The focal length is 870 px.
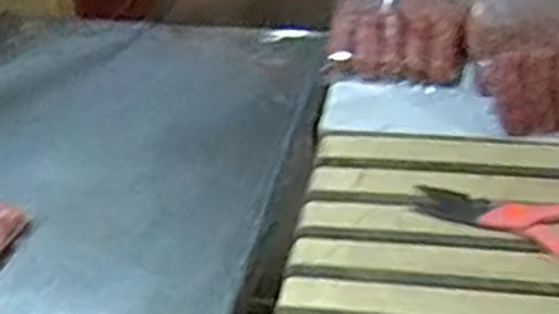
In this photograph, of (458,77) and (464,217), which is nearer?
(464,217)

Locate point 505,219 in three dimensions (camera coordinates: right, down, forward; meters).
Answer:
(0.186, 0.051, 0.706)

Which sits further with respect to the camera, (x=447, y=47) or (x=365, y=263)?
(x=447, y=47)

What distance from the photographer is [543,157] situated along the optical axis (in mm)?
764

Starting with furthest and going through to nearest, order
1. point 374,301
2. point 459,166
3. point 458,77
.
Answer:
point 458,77 > point 459,166 > point 374,301

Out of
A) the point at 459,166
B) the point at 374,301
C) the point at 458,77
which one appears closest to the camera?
the point at 374,301

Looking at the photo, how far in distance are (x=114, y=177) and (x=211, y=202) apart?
10.8 cm

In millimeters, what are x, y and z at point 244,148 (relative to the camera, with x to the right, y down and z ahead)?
(-37, -9, 911)

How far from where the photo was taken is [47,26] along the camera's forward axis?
1140mm

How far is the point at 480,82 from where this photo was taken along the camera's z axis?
0.831 meters

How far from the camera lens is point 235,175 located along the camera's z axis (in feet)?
2.901

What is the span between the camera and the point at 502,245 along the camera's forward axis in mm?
691

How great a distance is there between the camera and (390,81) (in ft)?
2.817

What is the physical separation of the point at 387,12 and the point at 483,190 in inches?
9.22

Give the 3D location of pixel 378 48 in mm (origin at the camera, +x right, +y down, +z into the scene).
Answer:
(100, -109, 867)

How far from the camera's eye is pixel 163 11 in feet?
7.202

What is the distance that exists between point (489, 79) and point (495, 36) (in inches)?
1.62

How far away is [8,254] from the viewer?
0.817 meters

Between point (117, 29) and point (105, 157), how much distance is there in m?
0.248

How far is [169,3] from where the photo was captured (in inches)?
86.51

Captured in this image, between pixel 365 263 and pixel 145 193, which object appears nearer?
pixel 365 263

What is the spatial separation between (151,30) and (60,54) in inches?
4.64

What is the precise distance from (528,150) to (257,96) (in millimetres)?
321
